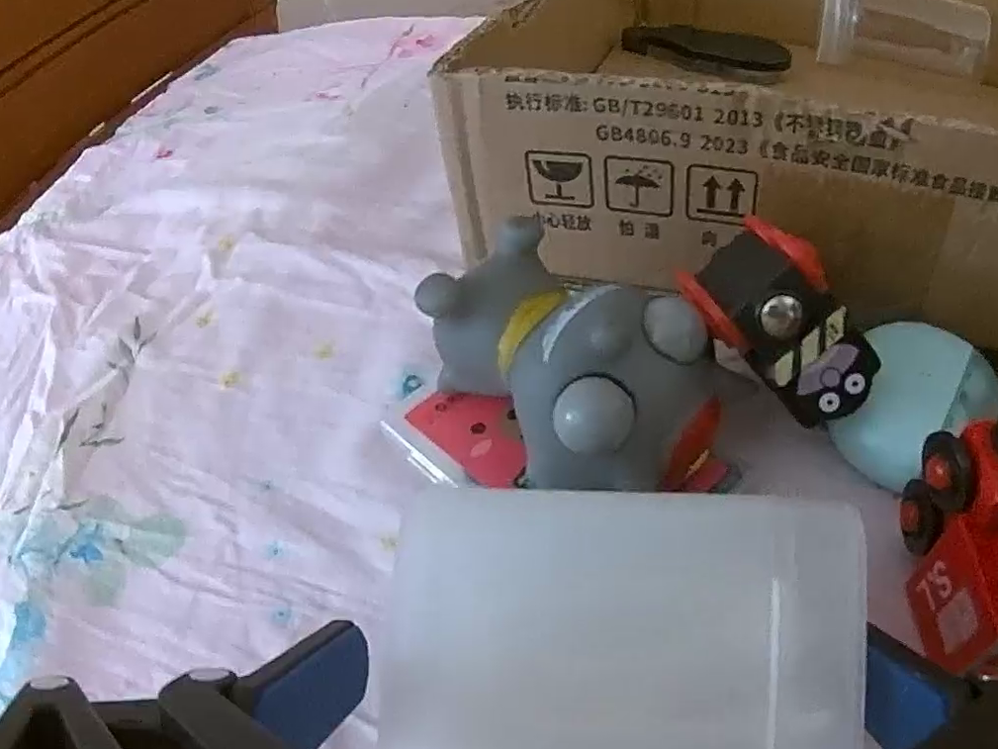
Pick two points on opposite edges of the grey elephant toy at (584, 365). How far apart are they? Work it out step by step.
Physical size: about 7.0 cm
Edges: (484, 259), (687, 475)
Size in the image = sqrt((687 - 484)^2 + (475 - 259)^2) = 296 px
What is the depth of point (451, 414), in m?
0.194
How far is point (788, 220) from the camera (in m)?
0.197
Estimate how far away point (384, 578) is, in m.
0.173
